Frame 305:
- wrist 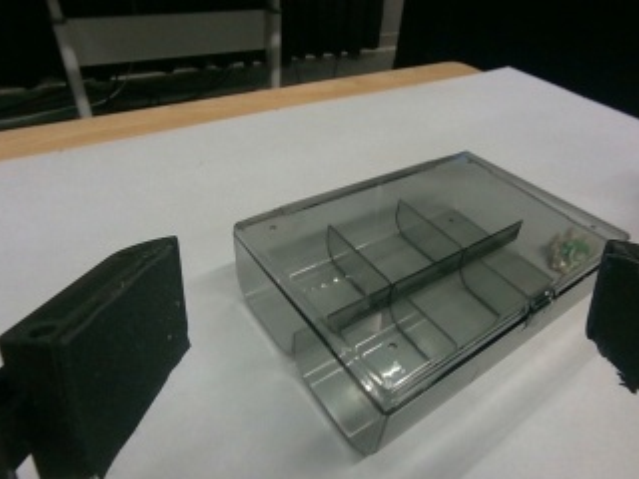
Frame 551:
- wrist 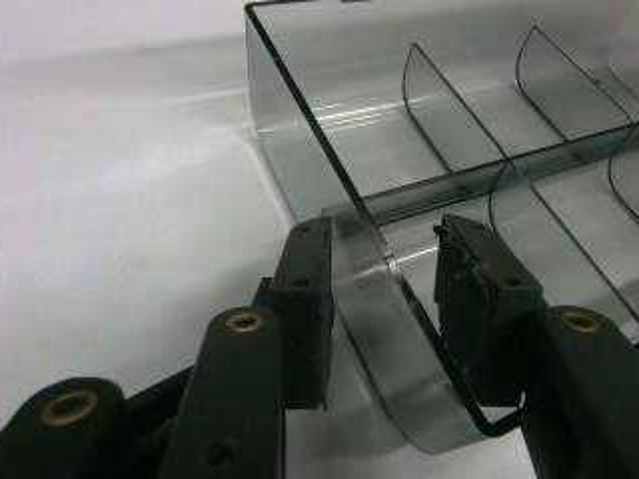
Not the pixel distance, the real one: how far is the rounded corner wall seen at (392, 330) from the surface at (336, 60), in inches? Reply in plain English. That's roughly 4.0 inches.
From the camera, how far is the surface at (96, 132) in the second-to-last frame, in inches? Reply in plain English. About 16.7 inches from the camera.
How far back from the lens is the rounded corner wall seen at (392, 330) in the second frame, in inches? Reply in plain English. 3.4 inches, roughly.
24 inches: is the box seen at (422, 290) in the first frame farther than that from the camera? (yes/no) No.
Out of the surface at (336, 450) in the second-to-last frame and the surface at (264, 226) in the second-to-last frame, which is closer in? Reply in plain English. Pretty sure it's the surface at (336, 450) in the second-to-last frame.
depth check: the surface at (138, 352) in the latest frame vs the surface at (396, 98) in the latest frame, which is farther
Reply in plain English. The surface at (396, 98) in the latest frame, I'd say.
